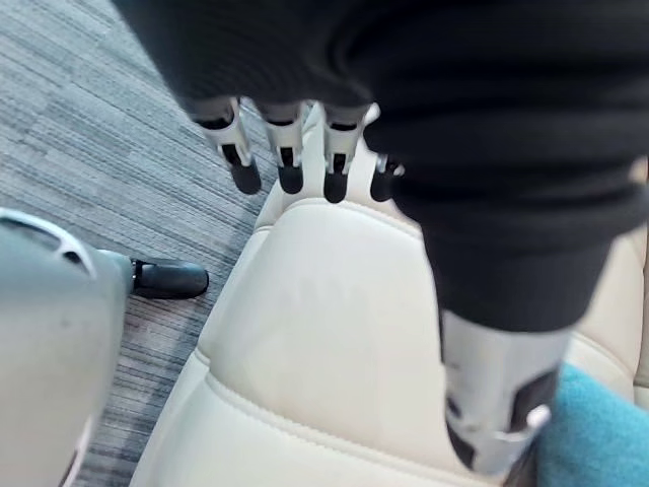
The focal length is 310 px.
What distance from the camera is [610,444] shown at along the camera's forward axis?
0.846 feet

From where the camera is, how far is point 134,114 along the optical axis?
1.766ft

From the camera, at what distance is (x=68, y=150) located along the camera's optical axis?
0.499 meters

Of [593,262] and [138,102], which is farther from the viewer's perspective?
[138,102]

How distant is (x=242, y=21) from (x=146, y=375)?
60.4 cm

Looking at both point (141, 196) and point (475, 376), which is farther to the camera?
point (141, 196)

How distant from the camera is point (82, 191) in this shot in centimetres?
49.9

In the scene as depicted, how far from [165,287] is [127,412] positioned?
21.0cm

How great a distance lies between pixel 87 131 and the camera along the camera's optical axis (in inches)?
20.14

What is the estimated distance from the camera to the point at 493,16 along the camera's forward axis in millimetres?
37

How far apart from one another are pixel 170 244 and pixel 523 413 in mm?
578

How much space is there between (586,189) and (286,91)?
61 millimetres

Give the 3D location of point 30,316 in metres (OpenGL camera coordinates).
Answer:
(-0.187, -0.039, -0.189)

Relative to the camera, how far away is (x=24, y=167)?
0.475 meters

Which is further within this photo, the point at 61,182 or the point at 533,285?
the point at 61,182

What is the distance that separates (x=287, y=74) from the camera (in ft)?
0.210

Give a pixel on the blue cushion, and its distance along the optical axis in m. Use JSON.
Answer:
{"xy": [597, 435], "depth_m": 0.264}

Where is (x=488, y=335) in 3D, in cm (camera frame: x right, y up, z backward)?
(3.1, -1.6, -6.2)
